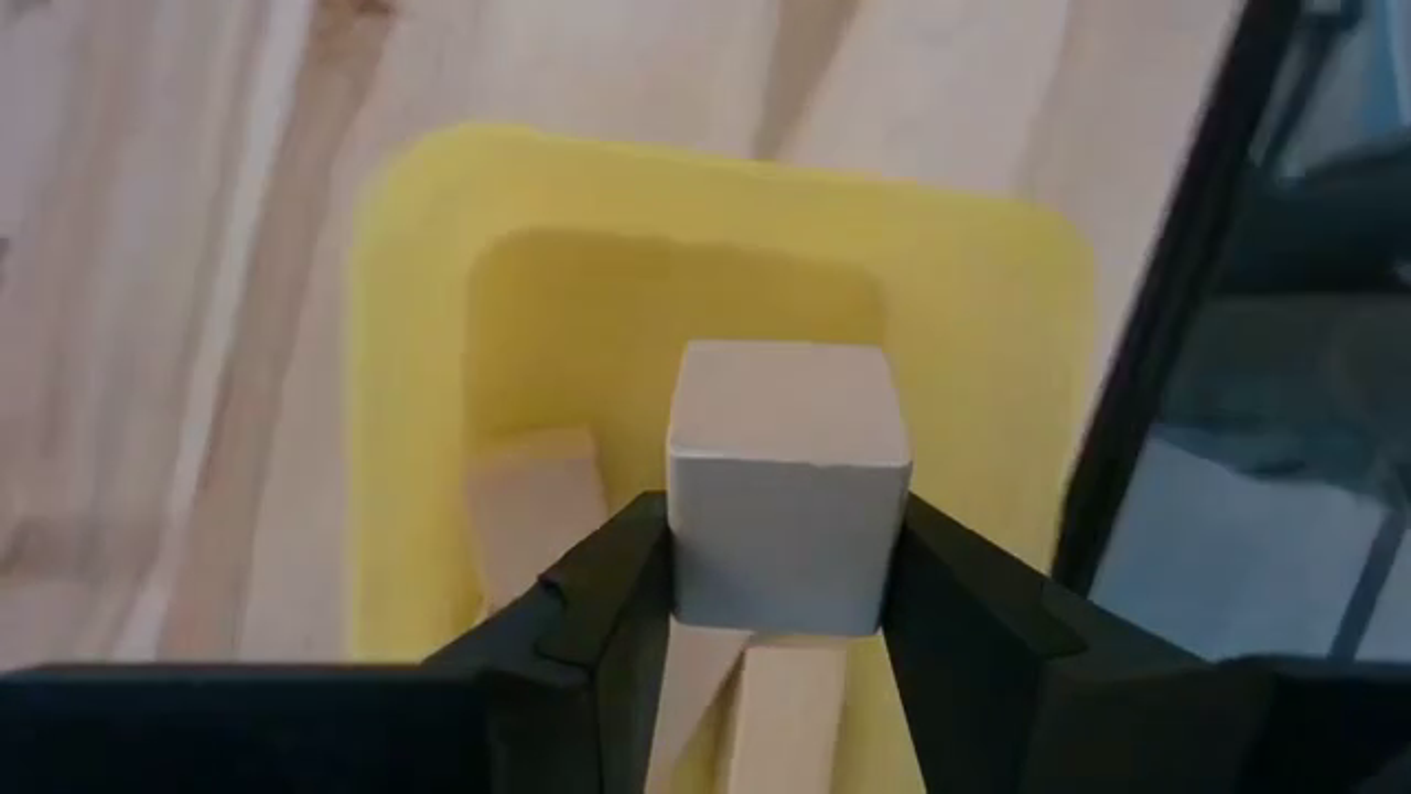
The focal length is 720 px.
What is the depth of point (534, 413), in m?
0.173
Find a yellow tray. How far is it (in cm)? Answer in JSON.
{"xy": [561, 254], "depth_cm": 16.9}
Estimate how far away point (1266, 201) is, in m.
0.211
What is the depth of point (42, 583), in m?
0.157
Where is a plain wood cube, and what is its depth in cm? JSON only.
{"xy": [785, 437], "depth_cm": 8.7}
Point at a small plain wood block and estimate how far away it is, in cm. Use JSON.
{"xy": [777, 759], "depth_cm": 18.7}
